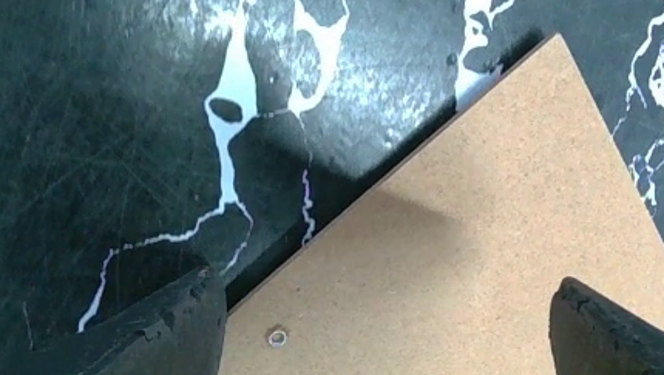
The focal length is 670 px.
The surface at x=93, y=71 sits thirteen centimetres from the camera.
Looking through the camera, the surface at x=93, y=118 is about fourteen centimetres away.
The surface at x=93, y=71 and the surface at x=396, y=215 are seven centimetres apart.
